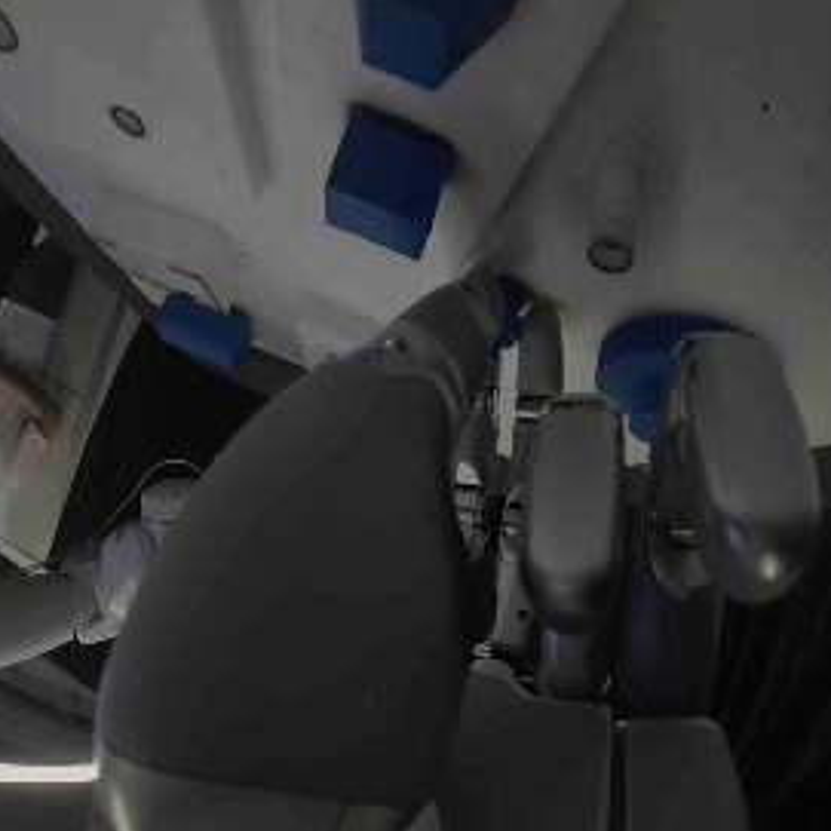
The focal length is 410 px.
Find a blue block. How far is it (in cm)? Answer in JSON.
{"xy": [384, 185], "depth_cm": 7.3}
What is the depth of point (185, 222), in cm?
15.8
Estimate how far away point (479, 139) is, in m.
0.07
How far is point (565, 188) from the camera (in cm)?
8.3
